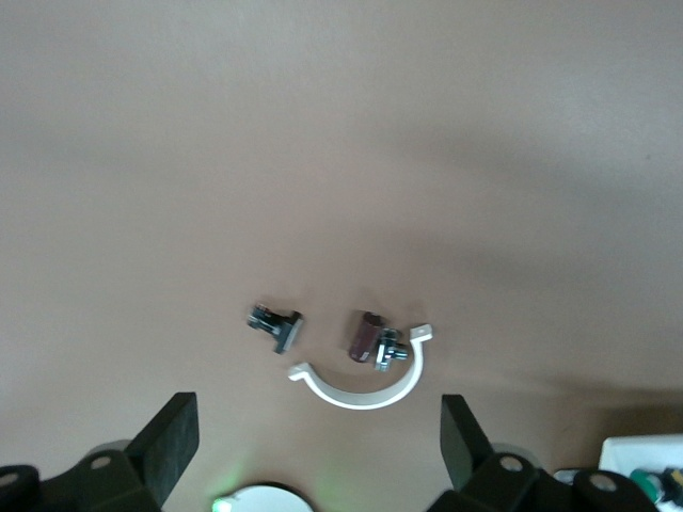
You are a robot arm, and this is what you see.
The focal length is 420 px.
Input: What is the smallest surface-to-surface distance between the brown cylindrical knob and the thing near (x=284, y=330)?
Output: 2.7 inches
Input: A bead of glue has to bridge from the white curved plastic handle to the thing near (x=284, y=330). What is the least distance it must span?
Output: 1.5 inches
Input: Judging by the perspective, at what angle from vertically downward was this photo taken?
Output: 23 degrees
